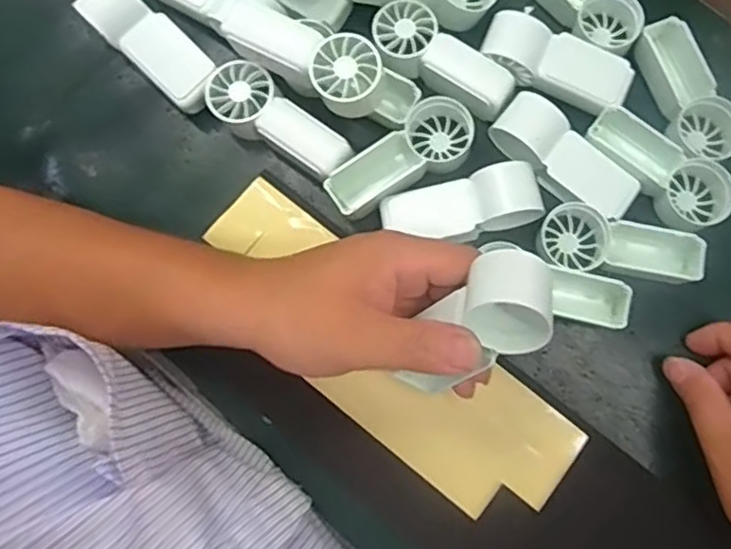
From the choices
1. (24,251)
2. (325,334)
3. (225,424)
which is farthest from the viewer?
(225,424)

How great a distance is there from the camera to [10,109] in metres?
0.45

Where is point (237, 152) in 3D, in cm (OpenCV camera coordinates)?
(-7.9, -7.8, 42.4)

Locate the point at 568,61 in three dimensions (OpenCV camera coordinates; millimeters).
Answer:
(123, -130, 376)

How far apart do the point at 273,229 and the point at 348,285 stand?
0.399ft

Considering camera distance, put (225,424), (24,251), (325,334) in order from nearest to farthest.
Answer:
(325,334)
(24,251)
(225,424)

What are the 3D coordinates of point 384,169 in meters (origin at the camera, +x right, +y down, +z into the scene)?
(0.013, -0.065, 0.404)

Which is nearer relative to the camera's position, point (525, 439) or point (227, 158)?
point (525, 439)

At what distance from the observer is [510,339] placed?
0.30m

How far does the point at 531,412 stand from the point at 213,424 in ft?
0.59

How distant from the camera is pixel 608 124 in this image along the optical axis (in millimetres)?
391

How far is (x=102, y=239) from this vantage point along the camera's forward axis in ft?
1.19

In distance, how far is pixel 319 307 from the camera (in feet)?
0.99

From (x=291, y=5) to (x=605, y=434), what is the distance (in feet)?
1.04

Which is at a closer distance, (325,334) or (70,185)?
(325,334)

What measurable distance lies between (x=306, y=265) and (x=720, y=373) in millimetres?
241

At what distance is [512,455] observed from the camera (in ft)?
1.25

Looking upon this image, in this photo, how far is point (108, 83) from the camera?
440mm

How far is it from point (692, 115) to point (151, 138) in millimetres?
343

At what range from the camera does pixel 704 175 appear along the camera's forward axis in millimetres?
380

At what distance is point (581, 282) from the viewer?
0.38 metres

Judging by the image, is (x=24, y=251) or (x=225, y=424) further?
(x=225, y=424)

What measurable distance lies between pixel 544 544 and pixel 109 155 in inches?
13.68
